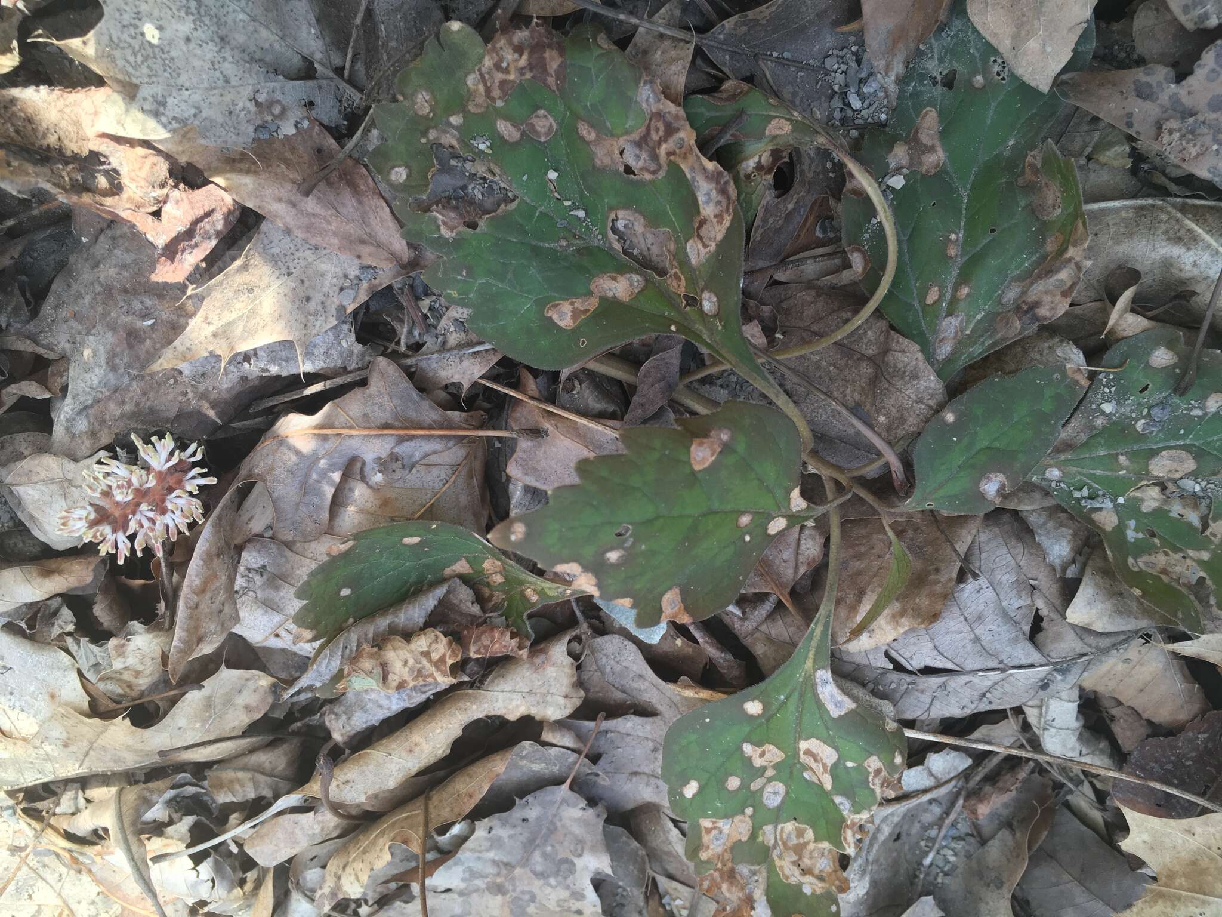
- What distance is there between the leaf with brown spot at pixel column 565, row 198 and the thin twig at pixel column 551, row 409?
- ~3.8 cm.
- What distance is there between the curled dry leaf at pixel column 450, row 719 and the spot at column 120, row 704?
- ~7.4 cm.
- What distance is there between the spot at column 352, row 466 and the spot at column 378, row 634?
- ~3.3 cm.
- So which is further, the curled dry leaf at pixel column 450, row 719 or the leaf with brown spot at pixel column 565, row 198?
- The curled dry leaf.
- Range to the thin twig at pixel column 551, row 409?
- ~16.0 cm.
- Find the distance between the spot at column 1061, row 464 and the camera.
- ~15.7 cm.
